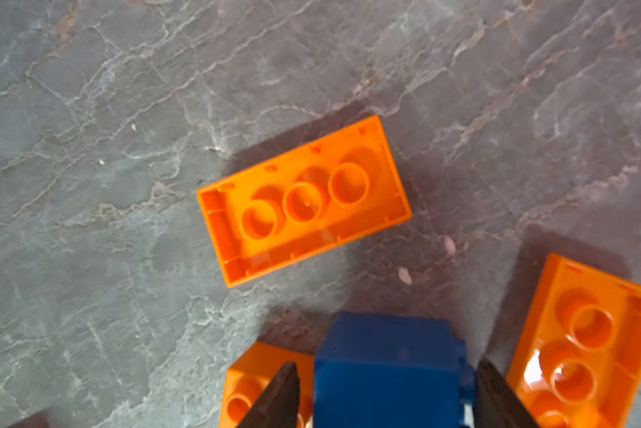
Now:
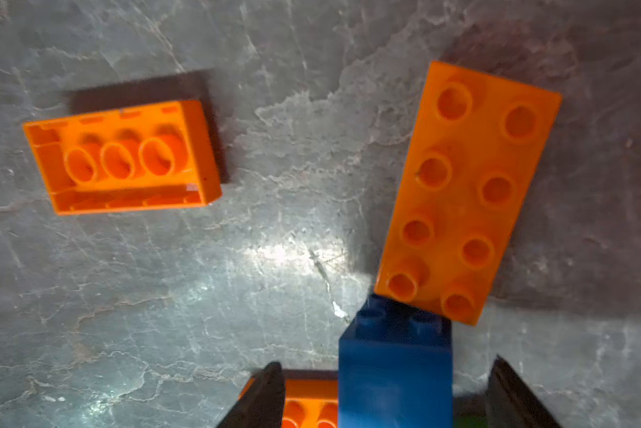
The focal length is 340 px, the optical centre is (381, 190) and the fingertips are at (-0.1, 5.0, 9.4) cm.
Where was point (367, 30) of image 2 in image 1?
[158, 343]
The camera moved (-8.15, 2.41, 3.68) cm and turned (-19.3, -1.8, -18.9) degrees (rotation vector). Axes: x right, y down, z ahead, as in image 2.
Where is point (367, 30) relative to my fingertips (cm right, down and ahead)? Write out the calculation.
Same point in image 1: (158, 343)
Lens distortion: small
With the camera's turn undone = (158, 343) rotated by (19.3, 1.8, 18.9) degrees = (167, 149)
Shift in x = 167 - 367 = -200 px
Pixels from centre = 167 - 381 = -214 px
Depth = (focal length · move right - pixels from centre · move ahead) / shift = (340 · (-8.15) - (-214) · 3.68) / (-200) = (-2771 - (-787.52)) / (-200) = -1983.48 / (-200) = 9.9 cm
Right of the camera ≈ -0.4 cm
Down from the camera ≈ -4.3 cm
From the fingertips = (right, down, depth) - fingertips = (-0.4, -4.3, 9.9) - (-0.1, 5.0, 9.4) = (-0.3, -9.3, 0.5) cm
If I closed now, would that point be between the fingertips? no
